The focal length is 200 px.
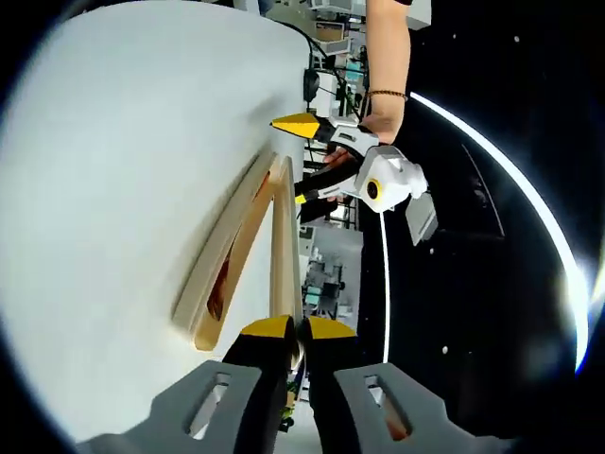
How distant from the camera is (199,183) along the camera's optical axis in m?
0.14

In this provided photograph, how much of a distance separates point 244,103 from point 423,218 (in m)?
3.37

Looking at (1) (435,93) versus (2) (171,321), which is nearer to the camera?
(2) (171,321)

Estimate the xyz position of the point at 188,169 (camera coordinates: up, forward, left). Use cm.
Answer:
(4.0, 12.1, 7.8)

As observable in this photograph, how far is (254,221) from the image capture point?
0.22 metres

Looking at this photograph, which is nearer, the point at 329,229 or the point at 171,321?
the point at 171,321

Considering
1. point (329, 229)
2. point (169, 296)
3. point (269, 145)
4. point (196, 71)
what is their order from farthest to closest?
1. point (329, 229)
2. point (269, 145)
3. point (169, 296)
4. point (196, 71)

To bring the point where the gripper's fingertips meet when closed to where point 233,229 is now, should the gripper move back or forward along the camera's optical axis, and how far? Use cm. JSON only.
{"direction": "forward", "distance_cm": 4.1}

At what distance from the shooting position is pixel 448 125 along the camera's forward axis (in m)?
2.34

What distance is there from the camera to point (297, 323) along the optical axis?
4.23 inches

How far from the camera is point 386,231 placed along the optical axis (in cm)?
460.9

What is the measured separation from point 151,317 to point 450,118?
138.57 inches

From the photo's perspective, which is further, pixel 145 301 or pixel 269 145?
pixel 269 145

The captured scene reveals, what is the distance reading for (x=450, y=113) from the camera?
204.3 cm

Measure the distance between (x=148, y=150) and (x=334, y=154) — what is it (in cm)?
26.1

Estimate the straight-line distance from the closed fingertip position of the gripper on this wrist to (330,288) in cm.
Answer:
415.1

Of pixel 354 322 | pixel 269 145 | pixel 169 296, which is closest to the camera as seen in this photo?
pixel 169 296

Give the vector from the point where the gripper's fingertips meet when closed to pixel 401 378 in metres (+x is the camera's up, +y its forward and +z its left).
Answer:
(0.004, -0.081, -0.023)

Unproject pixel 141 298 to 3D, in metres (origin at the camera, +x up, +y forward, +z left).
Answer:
(-0.044, 0.088, 0.097)

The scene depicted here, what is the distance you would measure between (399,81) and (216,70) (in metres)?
0.27

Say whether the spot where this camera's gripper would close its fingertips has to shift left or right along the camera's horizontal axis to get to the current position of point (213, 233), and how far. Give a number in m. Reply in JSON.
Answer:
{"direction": "left", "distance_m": 0.087}

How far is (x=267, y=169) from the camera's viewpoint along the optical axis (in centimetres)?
22.8

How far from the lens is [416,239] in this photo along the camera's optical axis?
9.838ft

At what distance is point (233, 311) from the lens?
0.26 meters

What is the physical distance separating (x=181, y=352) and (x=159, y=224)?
11.8 cm

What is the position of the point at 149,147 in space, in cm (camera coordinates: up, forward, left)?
(4.3, 8.0, 8.2)

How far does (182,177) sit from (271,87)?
0.20 m
